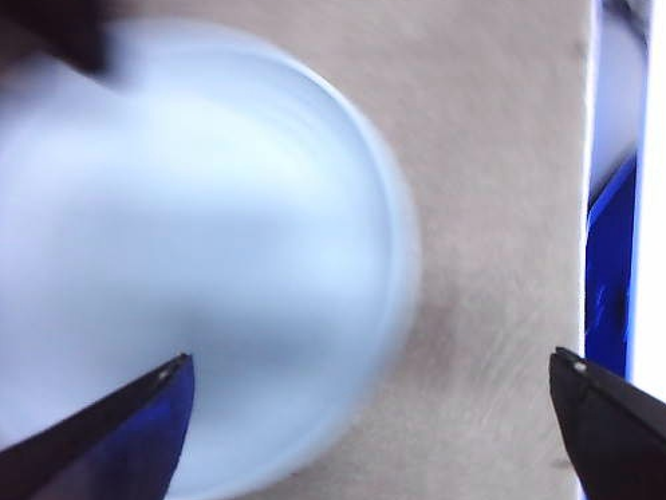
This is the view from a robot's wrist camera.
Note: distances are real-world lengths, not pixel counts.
Question: How much is the distance from the spot at x=362, y=102 to the spot at x=378, y=73?
Answer: 0.020 m.

Question: which one closer to camera, the spot at x=642, y=420 or the spot at x=508, y=114?
Answer: The spot at x=642, y=420.

Question: What's the distance to the spot at x=224, y=193 from the camera position?
Answer: 0.296 m.

Question: Distance of the spot at x=190, y=224 from the lens?
Answer: 0.284 m.

Question: What's the distance from my viewpoint to the spot at x=362, y=102?
Answer: 0.347 m.

Question: Judge whether the spot at x=296, y=381 lies more than 0.2 m away from the camera. Write 1 for yes and 0 for no.
Answer: 1

Question: What distance is the spot at x=378, y=73 from the camera at?
Answer: 0.348 m.

